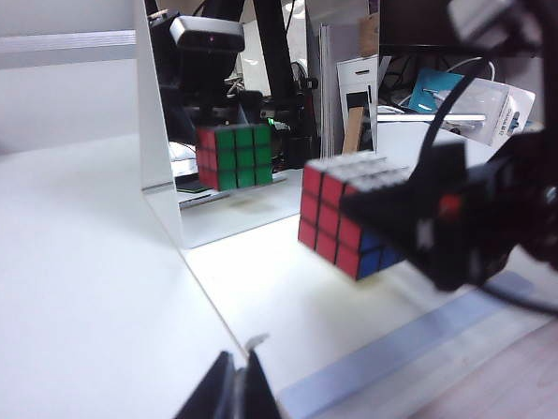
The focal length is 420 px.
I need the approach-axis distance from the fingertips to the cube seen at <335, 216>. Report lengths in centimetres. Leave out the unit. -> 15.4
How much do the fingers need to go left or right to get in line with the cube seen at <335, 216>? Report lengths in centimetres. Leave out the unit. Positive means right. -> +4.0
